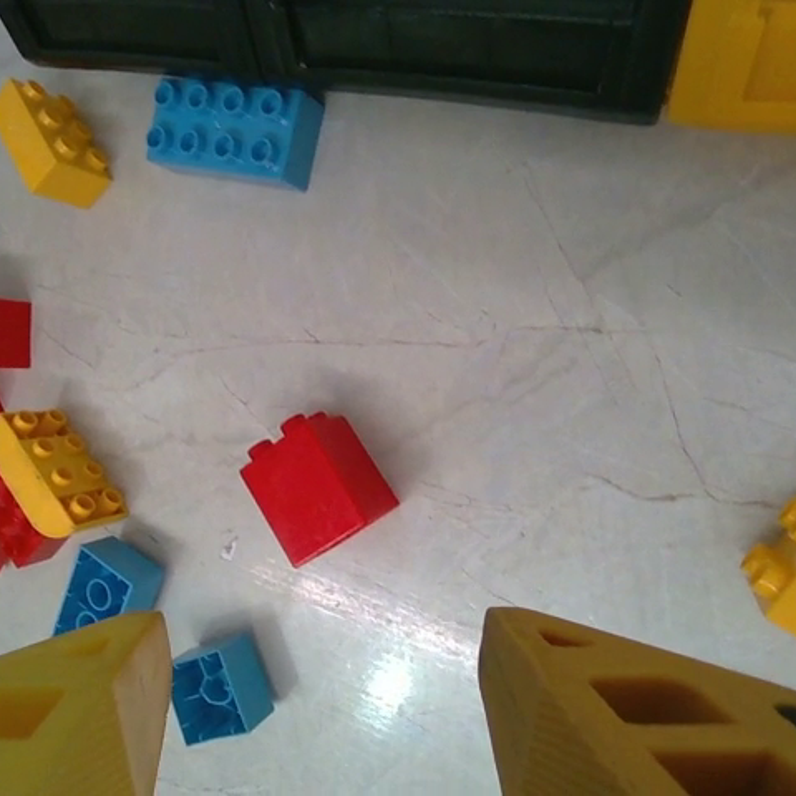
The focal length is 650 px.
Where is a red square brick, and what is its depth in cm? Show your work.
Pixel: (320, 486)
Opposite edges: (281, 427), (348, 537)
Size in pixels = sqrt((348 - 281)**2 + (537 - 427)**2) = 129 px
Actual size ~ 4.3 cm
Depth = focal length * actual size / size in pixels = 650 * 4.3 / 129 = 21.7 cm
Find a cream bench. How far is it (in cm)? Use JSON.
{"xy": [536, 247], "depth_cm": 20.7}
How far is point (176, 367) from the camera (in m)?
0.274
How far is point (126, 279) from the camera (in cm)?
28.5
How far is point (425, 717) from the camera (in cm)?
22.9
